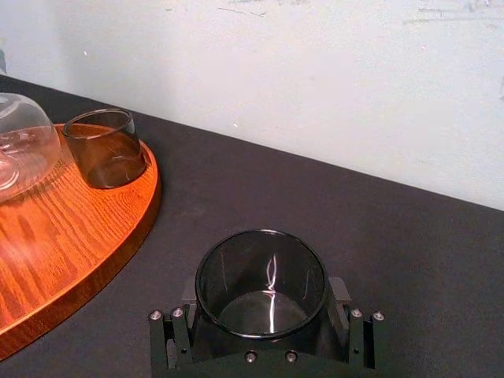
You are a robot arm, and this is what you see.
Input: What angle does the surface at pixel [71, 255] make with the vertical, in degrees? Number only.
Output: 89
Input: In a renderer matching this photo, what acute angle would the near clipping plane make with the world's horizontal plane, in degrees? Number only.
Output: 54
